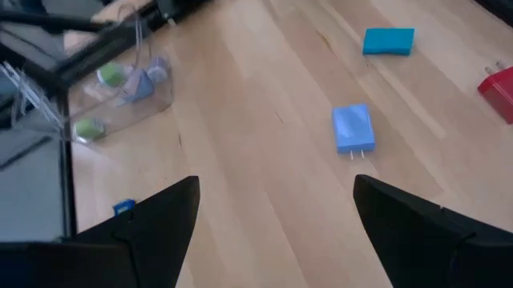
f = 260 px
1. If I push the light blue rectangular block at column 353, row 130 from its right side, will it move away from the centre or toward the centre of the photo?
toward the centre
2. Would packing the light blue rectangular block at column 353, row 130 away shrink the tally of items left of the gripper in the camera's view?
no
